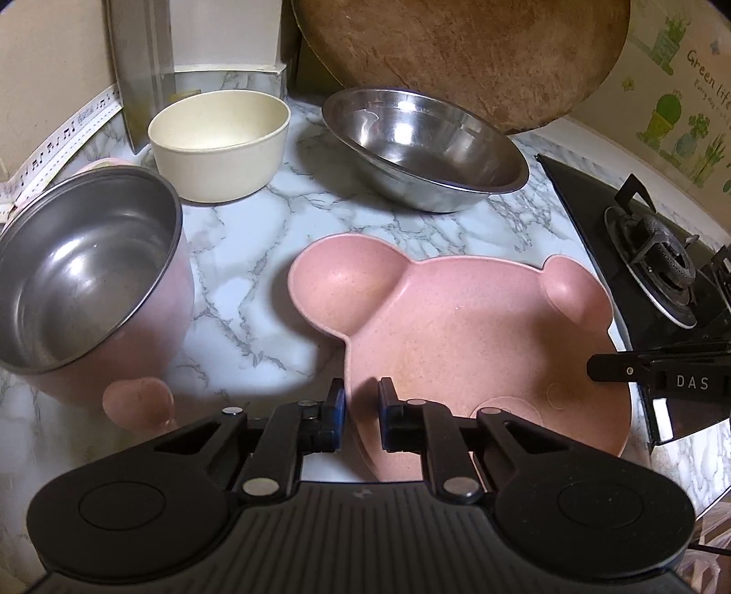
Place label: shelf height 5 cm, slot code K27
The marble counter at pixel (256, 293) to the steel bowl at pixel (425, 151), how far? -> 23.7 centimetres
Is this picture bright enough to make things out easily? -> Yes, it's well lit.
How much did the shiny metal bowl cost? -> Can't tell from a photo.
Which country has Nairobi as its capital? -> Nairobi is the capital of Kenya.
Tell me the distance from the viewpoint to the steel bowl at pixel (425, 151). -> 33.0 centimetres
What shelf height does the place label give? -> The label gives a shelf height of 5 cm.
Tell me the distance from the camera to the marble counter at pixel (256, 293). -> 20.7 centimetres
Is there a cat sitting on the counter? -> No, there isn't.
